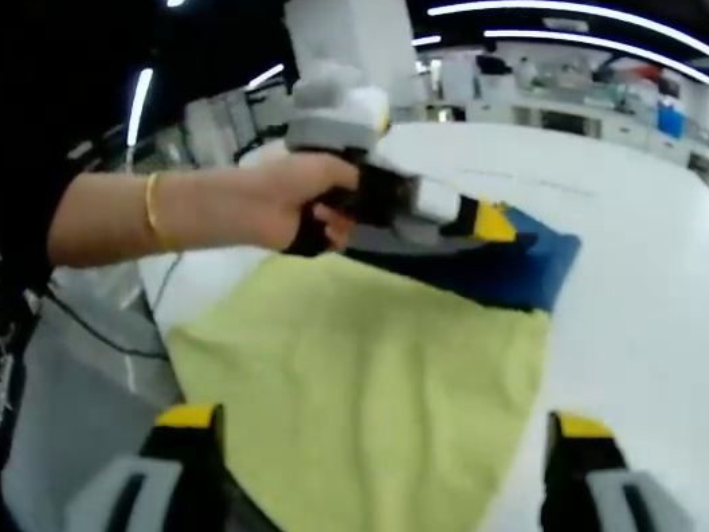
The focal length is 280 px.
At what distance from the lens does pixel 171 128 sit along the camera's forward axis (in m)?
4.03

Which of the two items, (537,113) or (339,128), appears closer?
(339,128)

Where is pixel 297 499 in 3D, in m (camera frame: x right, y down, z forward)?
(-0.041, 0.150, 0.135)

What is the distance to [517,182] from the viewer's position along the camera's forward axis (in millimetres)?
424

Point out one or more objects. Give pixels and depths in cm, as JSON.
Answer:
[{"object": "navy garment", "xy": [536, 268], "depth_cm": 23.4}, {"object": "spread yellow cloth", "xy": [368, 388], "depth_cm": 19.1}]

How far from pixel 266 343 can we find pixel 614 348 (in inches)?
12.13

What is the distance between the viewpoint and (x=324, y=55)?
2479mm

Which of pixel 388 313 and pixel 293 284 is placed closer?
pixel 388 313

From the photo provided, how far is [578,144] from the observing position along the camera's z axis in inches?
22.95

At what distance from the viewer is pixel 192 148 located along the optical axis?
4.45 metres

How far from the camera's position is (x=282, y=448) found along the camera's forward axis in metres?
0.17

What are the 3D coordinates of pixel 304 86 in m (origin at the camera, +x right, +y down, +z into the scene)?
(-0.038, -0.128, 0.170)

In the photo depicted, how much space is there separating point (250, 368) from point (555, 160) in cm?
69.0

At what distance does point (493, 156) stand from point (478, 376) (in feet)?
1.84

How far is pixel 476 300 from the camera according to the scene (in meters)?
0.23

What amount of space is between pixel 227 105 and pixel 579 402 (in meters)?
6.20

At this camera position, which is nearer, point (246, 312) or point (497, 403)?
point (497, 403)

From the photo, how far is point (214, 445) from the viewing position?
7.4cm
